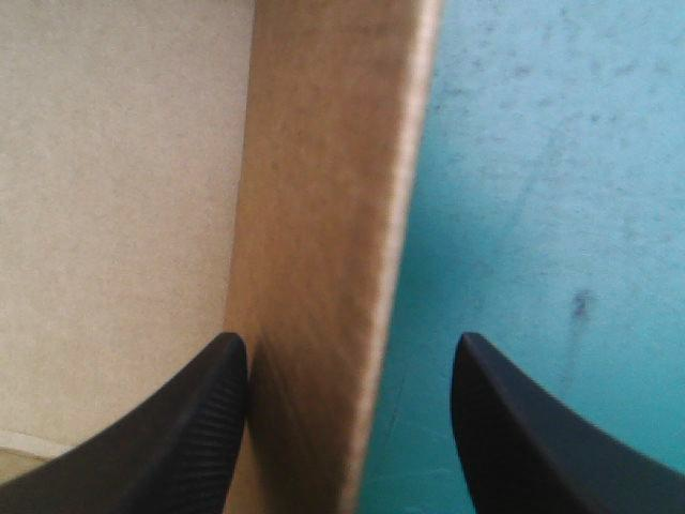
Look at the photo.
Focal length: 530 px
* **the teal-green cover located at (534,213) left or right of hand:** right
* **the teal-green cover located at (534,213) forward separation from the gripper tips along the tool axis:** 2.2 inches
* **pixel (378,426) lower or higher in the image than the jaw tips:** lower
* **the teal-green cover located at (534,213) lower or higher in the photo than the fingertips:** higher
